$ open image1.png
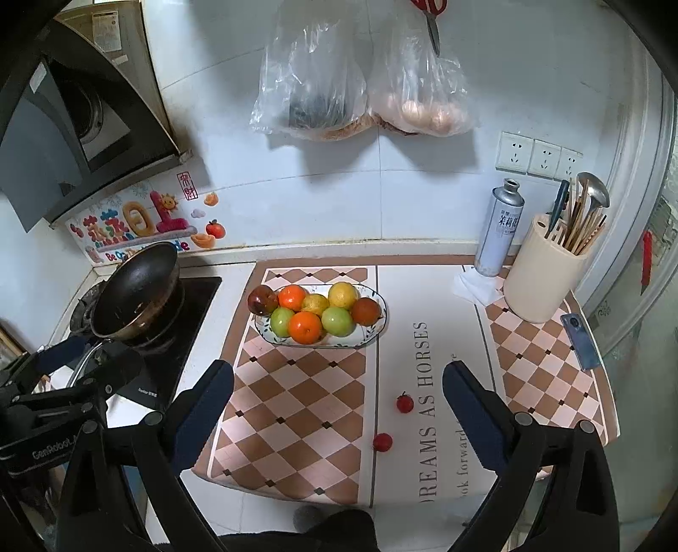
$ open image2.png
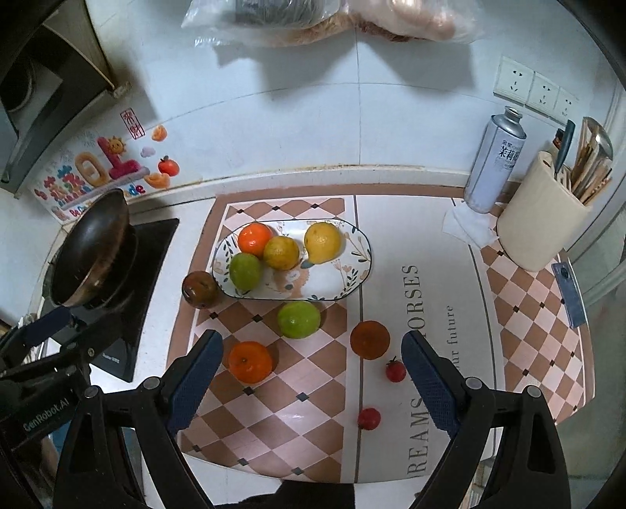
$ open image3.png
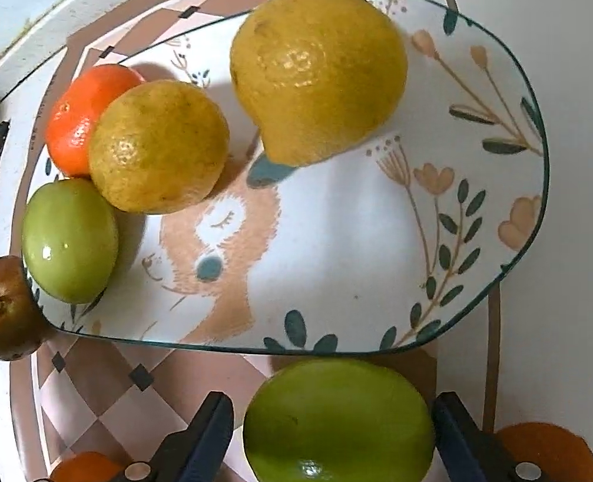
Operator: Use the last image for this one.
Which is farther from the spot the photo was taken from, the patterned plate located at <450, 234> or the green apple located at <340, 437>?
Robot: The patterned plate sits farther back.
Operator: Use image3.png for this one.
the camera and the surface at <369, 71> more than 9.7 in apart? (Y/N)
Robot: N.
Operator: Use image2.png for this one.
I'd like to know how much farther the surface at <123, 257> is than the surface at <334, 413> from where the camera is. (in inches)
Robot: Close to 3.8 in.
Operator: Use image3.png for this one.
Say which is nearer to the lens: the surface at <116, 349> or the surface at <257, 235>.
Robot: It looks like the surface at <257, 235> is nearer.
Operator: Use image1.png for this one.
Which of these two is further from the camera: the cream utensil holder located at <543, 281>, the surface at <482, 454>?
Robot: The cream utensil holder located at <543, 281> is more distant.
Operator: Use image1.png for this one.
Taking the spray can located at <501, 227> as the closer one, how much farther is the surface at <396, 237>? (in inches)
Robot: The surface at <396, 237> sits 6.4 in further back.
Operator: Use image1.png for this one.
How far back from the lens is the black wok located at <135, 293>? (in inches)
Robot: It's 23.3 in away.
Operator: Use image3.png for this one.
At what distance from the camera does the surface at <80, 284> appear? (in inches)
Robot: 5.8 in or so.
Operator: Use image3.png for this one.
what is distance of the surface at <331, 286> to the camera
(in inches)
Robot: That's 5.3 in.
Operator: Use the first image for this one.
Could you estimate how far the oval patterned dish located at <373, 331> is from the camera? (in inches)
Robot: Maybe 19.9 in.
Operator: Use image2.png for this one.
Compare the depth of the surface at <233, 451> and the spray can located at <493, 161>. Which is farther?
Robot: It's the spray can located at <493, 161>.
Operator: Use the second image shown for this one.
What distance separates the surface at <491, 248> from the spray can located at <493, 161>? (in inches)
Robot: Straight line: 6.9 in.
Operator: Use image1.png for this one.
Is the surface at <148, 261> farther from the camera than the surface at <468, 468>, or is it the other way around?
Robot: My answer is the surface at <148, 261>.
